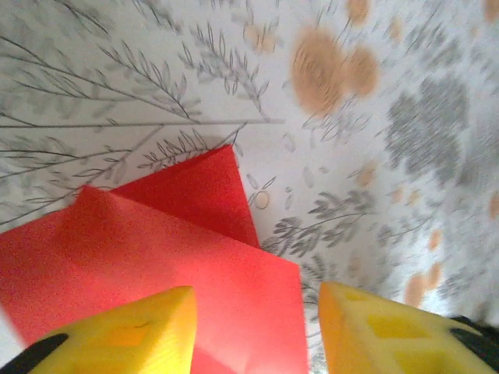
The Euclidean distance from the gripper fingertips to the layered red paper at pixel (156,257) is 4.9 cm.
